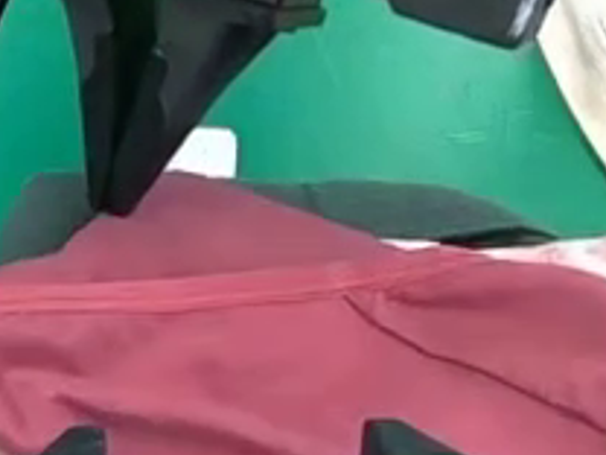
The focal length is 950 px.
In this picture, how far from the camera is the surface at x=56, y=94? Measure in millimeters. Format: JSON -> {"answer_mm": 364}
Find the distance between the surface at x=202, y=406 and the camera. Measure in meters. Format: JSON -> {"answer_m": 0.223}
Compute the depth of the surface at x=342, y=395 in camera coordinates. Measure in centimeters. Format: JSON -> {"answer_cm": 23.4}
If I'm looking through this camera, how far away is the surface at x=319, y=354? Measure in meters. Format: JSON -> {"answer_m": 0.237}
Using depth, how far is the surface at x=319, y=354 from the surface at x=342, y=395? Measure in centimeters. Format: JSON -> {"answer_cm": 1.2}
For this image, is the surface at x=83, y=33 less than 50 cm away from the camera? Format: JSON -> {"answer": true}
